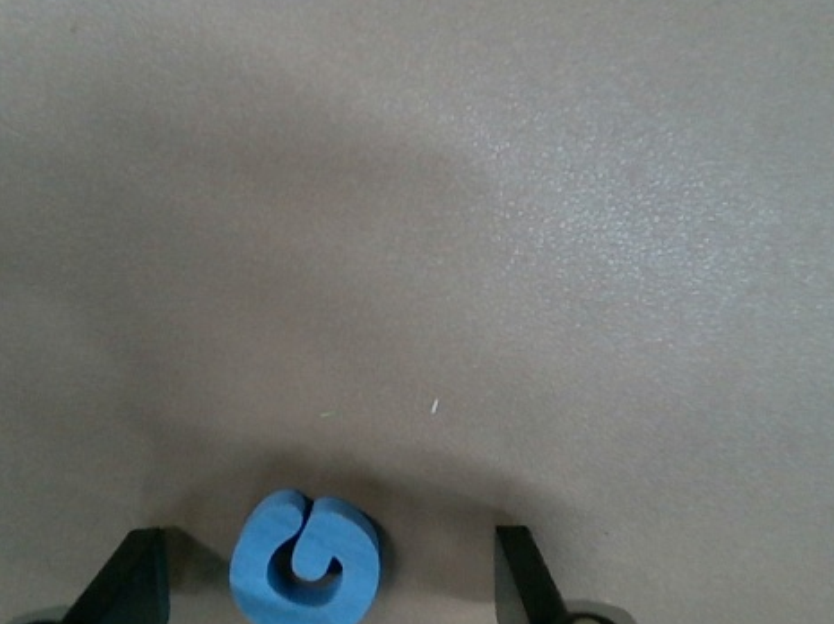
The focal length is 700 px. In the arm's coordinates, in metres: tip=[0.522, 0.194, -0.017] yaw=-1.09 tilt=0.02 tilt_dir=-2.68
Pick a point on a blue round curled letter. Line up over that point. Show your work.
Blue round curled letter: at (304, 567)
Going straight down, the gripper lands at: (329, 551)
Error right in the image ≈ -0.003 m
Error up in the image ≈ 0.006 m (measured parallel to the ground, though from here the point appears below the landing spot)
Image right, in the arm's axes = (cos(yaw), sin(yaw)) = (cos(-1.09), sin(-1.09)) = (0.462, -0.887)
Image up, in the arm's axes = (-sin(yaw), cos(yaw)) = (0.887, 0.462)
Move = error right * image right + error up * image up = -0.003 * (0.462, -0.887) + 0.006 * (0.887, 0.462) = (0.004, 0.005) m
New position = tip + move = (0.522, 0.194) + (0.004, 0.005) = (0.526, 0.199) m
Length of the move = sqrt(0.004^2 + 0.005^2) = 0.006 m
Lined up to begin with (within 0.02 m)? 0.006 < 0.02, so yes
